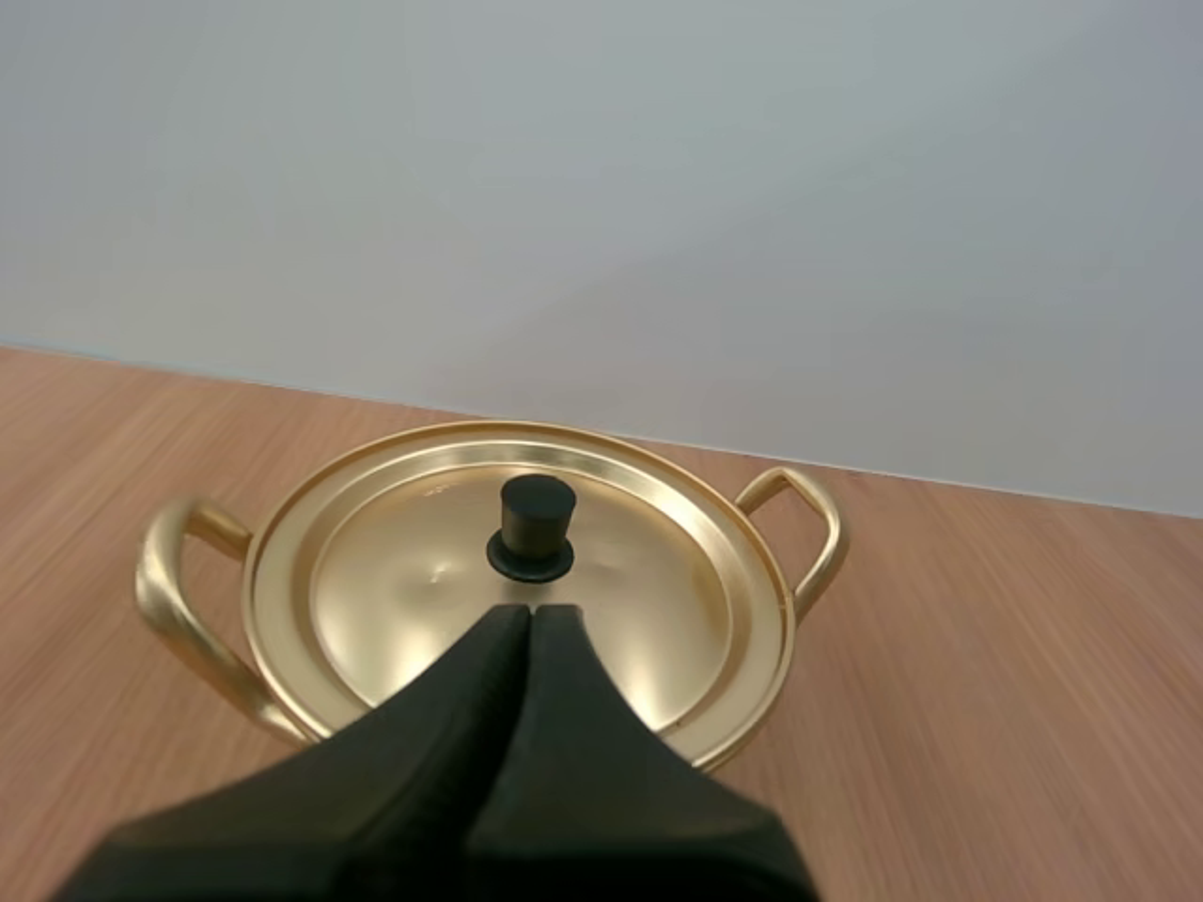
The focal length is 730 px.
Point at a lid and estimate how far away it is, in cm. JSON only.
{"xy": [399, 544], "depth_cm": 23.5}
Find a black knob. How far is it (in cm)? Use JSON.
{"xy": [529, 549], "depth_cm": 22.2}
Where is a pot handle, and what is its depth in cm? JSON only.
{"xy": [164, 609], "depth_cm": 17.0}
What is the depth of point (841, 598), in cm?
35.4
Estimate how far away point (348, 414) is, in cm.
41.3
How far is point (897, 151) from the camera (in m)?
0.357
